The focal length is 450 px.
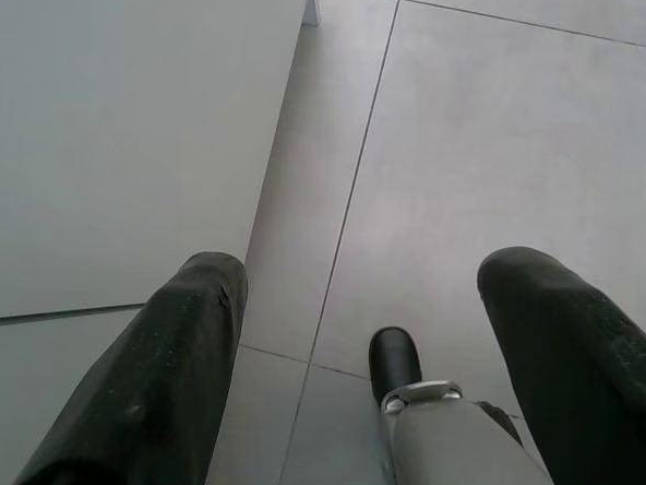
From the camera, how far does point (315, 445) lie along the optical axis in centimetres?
62.9

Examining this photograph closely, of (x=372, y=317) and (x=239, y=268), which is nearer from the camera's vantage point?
(x=239, y=268)

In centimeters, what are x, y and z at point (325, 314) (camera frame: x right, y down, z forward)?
(0.4, 10.4, 64.9)

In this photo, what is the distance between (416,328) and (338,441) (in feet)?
0.64

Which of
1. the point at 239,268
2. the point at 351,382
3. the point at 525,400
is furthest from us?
the point at 351,382

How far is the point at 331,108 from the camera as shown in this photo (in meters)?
0.67

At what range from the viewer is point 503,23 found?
66.6 cm

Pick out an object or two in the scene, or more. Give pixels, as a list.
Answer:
- fridge panel (126, 128)

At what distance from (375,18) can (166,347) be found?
2.363 feet

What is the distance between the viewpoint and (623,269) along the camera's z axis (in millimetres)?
616

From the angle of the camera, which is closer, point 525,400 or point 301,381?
point 525,400

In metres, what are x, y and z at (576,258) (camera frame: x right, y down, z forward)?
(0.363, 0.023, 0.623)

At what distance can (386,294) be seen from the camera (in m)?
0.64

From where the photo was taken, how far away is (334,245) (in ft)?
2.15

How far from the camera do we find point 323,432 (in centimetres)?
62.9

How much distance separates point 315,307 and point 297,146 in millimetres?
240

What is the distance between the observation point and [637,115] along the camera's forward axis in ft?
2.09

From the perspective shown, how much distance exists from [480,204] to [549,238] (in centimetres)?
10.9
